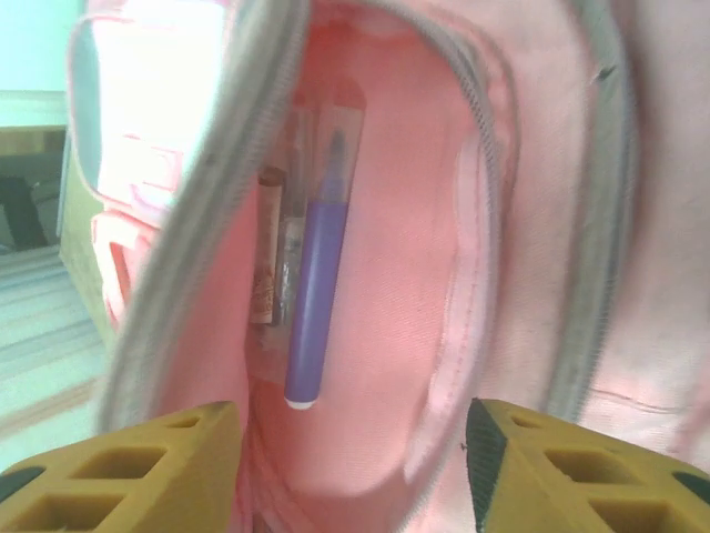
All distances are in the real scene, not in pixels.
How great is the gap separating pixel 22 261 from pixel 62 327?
0.137 metres

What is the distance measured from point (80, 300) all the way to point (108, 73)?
2.025ft

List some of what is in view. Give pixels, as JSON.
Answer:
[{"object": "unzipped pocket", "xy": [388, 278]}, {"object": "purple pen", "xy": [316, 278]}]

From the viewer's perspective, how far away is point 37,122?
24.93 inches

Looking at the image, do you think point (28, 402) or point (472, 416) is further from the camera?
point (28, 402)

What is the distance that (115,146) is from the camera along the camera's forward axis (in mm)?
274

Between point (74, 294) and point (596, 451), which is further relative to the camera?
point (74, 294)

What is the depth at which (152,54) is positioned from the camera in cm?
22.9

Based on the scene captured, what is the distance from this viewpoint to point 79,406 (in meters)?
0.675

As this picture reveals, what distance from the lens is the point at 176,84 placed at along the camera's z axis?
0.220 meters

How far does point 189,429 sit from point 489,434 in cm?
5.5

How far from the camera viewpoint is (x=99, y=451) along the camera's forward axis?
2.76 inches

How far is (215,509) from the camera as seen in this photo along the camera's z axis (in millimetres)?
81

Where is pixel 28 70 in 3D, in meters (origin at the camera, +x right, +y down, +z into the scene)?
(-0.421, -0.251, 0.563)

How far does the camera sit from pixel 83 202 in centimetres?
60.1

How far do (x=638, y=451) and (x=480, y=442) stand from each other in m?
0.027

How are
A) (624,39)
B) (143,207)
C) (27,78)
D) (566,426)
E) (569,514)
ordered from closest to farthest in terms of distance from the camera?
(569,514)
(566,426)
(624,39)
(143,207)
(27,78)

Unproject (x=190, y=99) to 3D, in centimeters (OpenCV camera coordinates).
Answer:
(-8.0, -8.1, 21.5)
